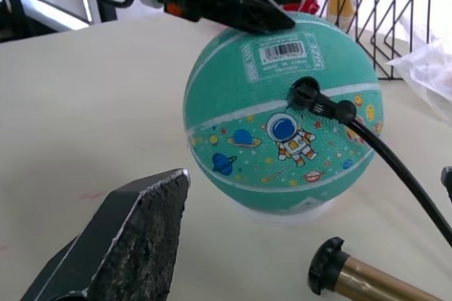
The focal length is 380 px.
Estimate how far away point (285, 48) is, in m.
0.258
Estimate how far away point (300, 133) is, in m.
0.261
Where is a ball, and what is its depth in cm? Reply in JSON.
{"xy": [281, 118], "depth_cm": 25.6}
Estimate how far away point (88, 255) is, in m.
0.061
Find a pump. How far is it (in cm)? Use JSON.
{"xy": [414, 298], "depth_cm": 25.3}
